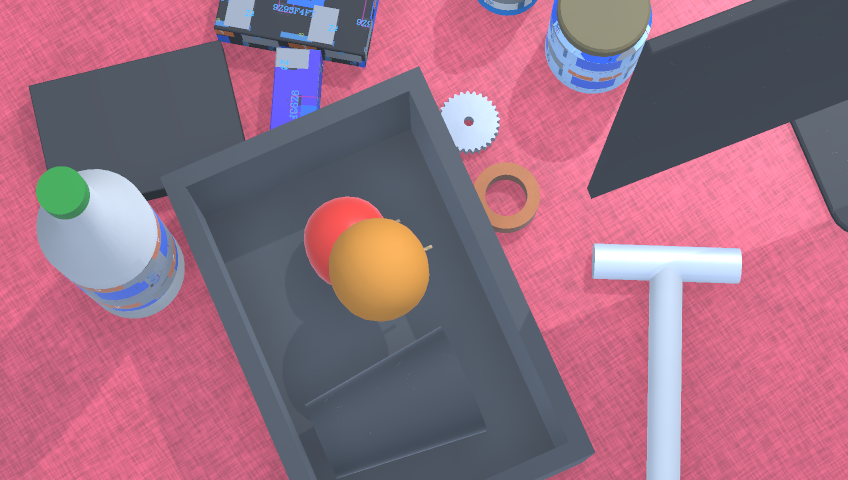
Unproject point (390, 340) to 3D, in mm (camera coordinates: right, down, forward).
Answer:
(-25, 76, 1458)

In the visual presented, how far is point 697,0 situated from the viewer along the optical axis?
150.7cm

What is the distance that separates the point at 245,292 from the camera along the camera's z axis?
146.5cm

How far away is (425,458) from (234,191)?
0.804 feet

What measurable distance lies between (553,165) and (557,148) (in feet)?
0.045

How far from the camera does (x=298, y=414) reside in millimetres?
1448

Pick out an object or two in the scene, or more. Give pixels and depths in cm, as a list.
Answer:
- hammer (665, 328): 143.6 cm

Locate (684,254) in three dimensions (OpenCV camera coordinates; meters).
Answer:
(0.195, 0.011, 1.446)

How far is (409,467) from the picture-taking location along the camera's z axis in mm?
1441

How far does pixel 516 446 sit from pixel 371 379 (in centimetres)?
13.3

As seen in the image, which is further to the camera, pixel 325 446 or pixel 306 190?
pixel 306 190

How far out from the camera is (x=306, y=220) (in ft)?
4.836

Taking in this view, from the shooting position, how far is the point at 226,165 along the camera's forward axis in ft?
4.469

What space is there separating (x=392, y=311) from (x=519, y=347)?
10.0 cm

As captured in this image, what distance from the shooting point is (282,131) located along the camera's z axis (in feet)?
4.483

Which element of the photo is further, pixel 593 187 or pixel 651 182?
pixel 651 182

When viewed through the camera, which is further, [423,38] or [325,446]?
[423,38]

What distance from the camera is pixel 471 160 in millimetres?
1485
